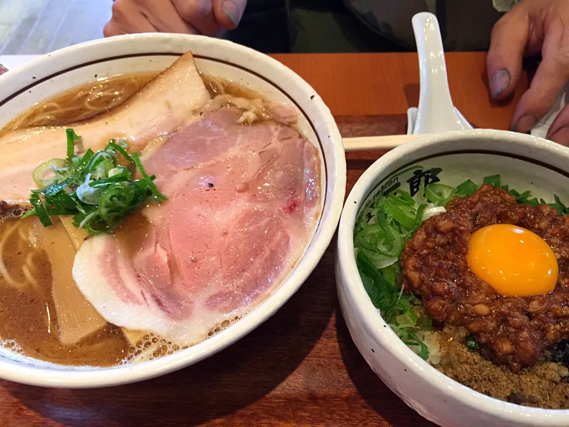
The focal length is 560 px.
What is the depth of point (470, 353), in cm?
22.7
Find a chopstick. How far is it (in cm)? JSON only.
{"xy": [376, 142], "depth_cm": 29.0}
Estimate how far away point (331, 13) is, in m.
0.461
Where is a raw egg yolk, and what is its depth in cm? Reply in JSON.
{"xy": [512, 261], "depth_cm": 23.6}
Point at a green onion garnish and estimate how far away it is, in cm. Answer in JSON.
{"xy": [92, 187], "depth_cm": 25.8}
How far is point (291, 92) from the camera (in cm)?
28.9
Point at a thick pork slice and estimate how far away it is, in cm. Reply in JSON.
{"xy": [208, 229], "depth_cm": 26.6}
